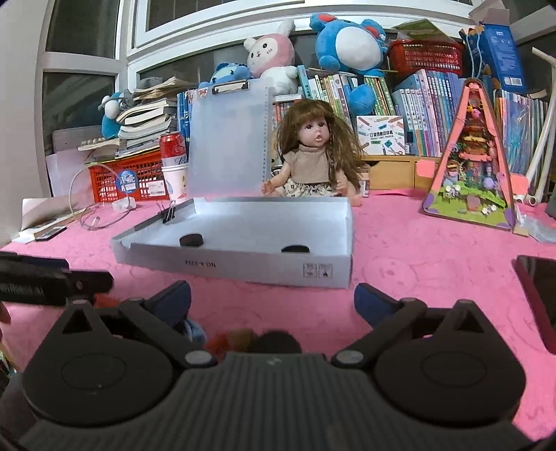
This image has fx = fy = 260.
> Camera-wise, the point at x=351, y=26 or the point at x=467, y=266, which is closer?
point at x=467, y=266
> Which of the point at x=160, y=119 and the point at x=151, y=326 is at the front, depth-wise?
point at x=151, y=326
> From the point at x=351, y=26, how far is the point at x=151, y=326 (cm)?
77.3
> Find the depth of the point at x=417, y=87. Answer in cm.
51.1
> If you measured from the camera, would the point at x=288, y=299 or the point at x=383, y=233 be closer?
point at x=288, y=299
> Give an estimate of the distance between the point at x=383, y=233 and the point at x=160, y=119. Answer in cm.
62.8
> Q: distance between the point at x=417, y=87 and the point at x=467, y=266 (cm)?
49.1
